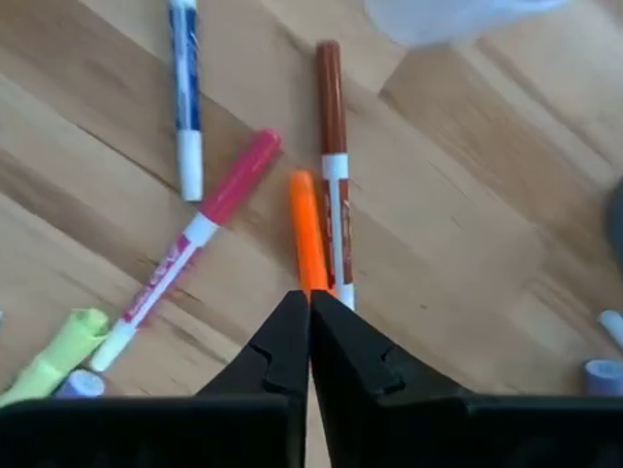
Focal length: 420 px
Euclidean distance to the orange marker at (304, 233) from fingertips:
0.08 metres
